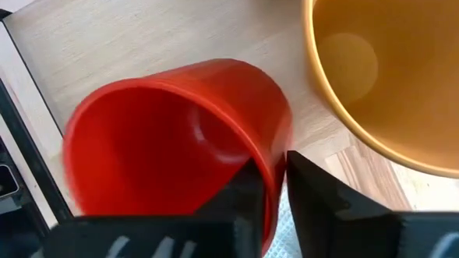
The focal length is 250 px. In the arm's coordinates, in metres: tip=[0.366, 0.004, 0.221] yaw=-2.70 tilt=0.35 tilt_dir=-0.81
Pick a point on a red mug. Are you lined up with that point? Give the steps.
Red mug: pixel (168, 129)
Going straight down, the gripper lands at: (278, 160)
Offset right in the image ~ -0.062 m
Offset up in the image ~ 0.011 m
Image right, in the arm's axes = (cos(yaw), sin(yaw)) = (cos(-2.70), sin(-2.70)) = (-0.904, -0.427)
Image up, in the arm's axes = (-sin(yaw), cos(yaw)) = (0.427, -0.904)
Move = offset right * image right + offset up * image up = -0.062 * (-0.904, -0.427) + 0.011 * (0.427, -0.904) = (0.061, 0.017) m
Target = tip + move = (0.366, 0.004) + (0.061, 0.017) = (0.427, 0.021) m
Length of the move = sqrt(0.061**2 + 0.017**2) = 0.063 m
Lined up (within 0.02 m)? 0.063 >= 0.02, so no
